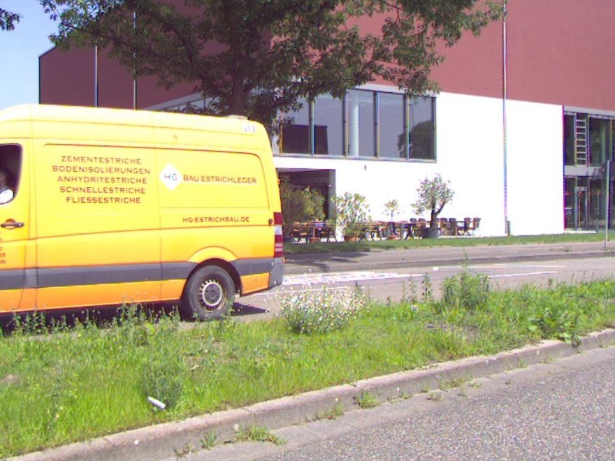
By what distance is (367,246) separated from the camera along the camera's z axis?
71.8ft

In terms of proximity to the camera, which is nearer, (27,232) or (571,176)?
(27,232)

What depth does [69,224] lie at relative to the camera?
7.45 metres

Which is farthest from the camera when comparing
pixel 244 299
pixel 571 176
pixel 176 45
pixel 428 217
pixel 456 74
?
pixel 571 176

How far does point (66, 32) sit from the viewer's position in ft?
61.4

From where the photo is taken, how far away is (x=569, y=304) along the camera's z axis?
23.9 feet

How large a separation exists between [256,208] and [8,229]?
3.26 metres

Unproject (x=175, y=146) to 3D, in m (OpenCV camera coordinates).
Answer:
(-1.66, -1.00, 8.40)

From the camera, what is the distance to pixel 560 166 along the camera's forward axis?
144 ft

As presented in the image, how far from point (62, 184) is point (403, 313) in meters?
4.86

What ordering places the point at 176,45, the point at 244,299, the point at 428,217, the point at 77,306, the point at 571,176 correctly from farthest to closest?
the point at 571,176 → the point at 428,217 → the point at 176,45 → the point at 244,299 → the point at 77,306

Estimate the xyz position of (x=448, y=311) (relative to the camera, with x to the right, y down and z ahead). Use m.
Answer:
(1.38, 0.78, 7.31)

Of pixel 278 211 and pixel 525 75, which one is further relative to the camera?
pixel 525 75

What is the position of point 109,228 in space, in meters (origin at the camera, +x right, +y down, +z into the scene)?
(-2.30, -0.02, 7.74)

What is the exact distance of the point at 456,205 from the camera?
126 feet

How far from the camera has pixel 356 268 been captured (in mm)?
16529

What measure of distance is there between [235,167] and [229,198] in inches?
16.3

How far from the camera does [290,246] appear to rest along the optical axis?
30.9 ft

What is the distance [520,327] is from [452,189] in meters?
31.7

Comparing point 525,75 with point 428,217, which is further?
point 525,75

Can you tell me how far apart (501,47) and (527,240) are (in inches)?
696

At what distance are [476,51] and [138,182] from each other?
3416 cm

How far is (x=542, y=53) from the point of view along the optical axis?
42682mm
